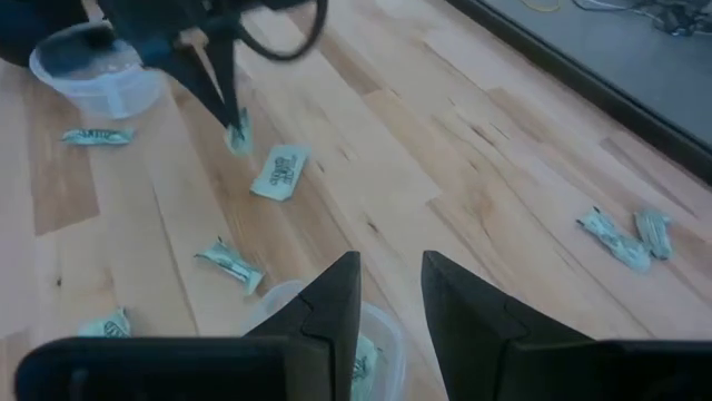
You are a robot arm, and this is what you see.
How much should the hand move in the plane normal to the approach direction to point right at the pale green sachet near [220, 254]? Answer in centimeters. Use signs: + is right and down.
[-11.2, 7.4]
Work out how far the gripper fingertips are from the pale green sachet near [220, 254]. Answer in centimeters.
19.5
